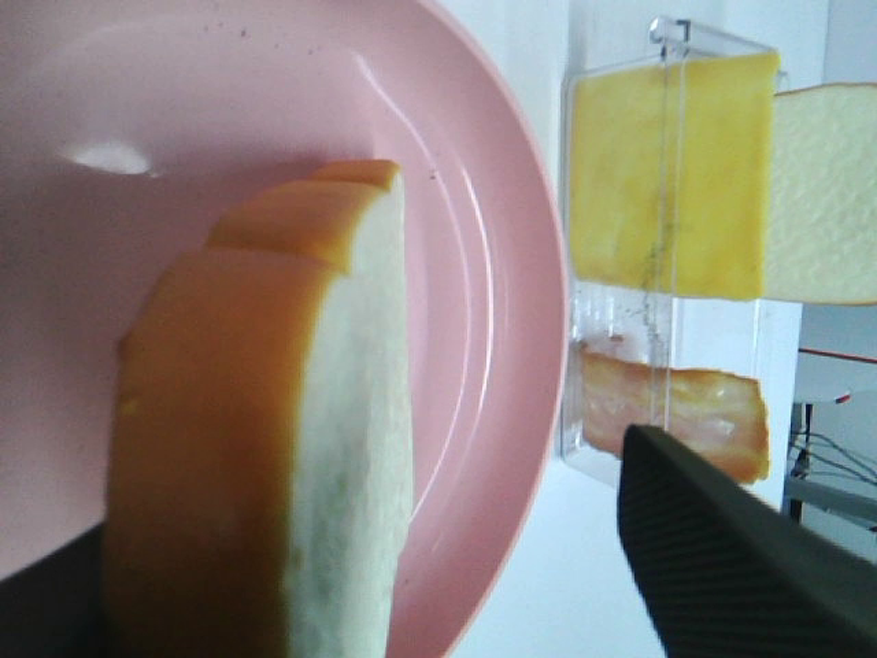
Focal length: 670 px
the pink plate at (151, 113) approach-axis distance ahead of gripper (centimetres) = 5.1
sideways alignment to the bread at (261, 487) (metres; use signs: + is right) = -0.016
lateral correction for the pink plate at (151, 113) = left
